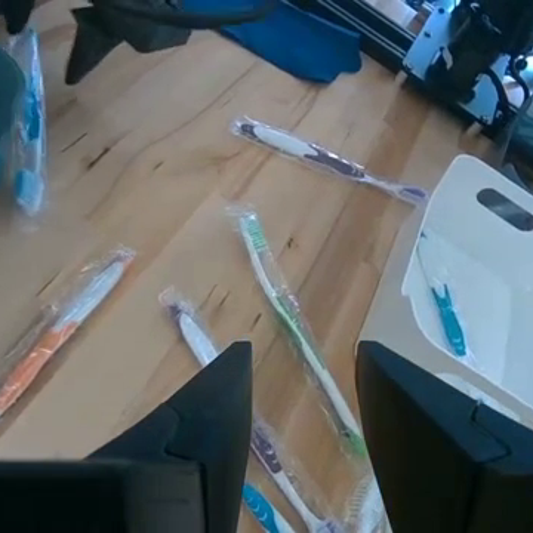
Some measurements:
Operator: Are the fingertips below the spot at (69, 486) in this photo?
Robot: no
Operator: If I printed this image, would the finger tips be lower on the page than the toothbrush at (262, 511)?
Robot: no
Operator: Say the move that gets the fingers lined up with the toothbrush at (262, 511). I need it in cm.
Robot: left 1.3 and down 15.7
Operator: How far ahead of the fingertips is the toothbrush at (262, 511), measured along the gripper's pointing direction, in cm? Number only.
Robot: 10.4
